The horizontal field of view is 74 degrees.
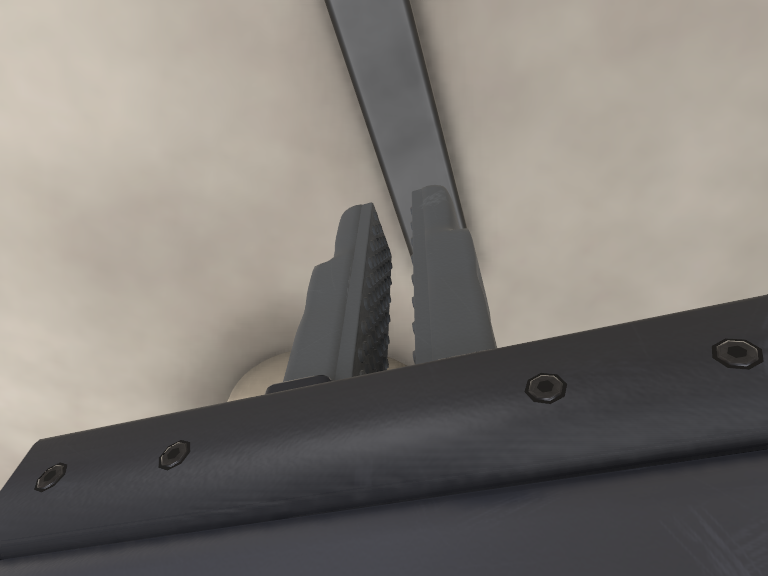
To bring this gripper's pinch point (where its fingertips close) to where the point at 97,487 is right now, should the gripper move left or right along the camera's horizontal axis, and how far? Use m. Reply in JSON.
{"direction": "left", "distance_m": 0.045}

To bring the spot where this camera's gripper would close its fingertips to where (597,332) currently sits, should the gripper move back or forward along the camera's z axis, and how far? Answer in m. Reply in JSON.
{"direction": "back", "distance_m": 0.090}

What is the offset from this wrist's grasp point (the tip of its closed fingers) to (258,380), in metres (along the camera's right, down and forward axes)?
(-0.077, 0.072, 0.135)

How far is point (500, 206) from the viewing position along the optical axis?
9.54 inches

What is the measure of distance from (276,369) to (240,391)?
2.7 centimetres

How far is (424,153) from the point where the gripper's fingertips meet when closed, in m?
0.073

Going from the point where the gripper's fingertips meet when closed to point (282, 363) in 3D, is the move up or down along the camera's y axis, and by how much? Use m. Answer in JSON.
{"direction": "down", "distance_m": 0.063}

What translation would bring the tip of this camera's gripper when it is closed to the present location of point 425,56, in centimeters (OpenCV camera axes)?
(1.1, -7.4, 5.0)

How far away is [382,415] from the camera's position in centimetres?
6.5

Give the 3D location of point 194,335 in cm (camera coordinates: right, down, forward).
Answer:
(-11.1, 2.8, 29.7)

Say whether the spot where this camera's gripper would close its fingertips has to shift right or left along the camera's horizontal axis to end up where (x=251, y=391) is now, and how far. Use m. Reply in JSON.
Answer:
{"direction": "left", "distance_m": 0.079}

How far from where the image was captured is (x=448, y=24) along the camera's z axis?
0.198 metres

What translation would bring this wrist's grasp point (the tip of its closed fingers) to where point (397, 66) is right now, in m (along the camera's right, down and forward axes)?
(0.000, -0.066, 0.041)

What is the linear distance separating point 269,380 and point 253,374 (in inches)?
0.85

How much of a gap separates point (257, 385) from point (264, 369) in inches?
0.51

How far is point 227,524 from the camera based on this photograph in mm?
61

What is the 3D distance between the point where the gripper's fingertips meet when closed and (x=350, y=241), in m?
0.027

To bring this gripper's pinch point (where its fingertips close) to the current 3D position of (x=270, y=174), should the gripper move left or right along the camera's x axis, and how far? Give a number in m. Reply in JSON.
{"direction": "left", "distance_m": 0.058}

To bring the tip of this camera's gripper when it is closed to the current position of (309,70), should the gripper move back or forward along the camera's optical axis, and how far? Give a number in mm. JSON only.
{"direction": "forward", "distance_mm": 55}

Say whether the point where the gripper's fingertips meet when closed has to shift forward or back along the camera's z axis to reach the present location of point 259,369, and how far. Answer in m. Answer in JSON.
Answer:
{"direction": "forward", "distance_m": 0.145}
